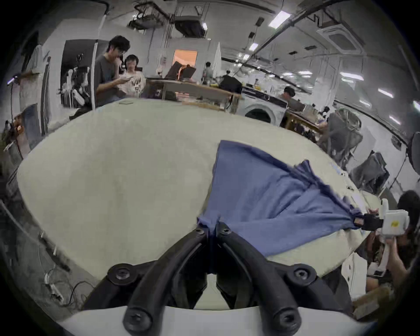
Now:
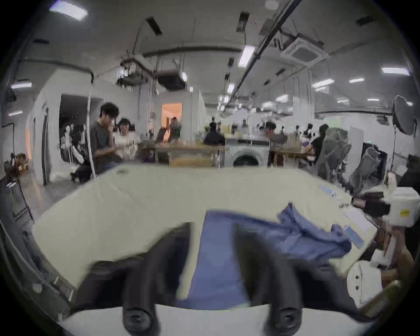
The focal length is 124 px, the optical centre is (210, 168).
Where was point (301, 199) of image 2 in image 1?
[314, 163]
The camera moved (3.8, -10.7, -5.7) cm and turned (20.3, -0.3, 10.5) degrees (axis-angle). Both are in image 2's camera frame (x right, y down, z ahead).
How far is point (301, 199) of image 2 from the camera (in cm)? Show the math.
Match in image 1: (314, 163)
Lens distortion: too large to triangulate
Estimated depth ≈ 49.8 cm
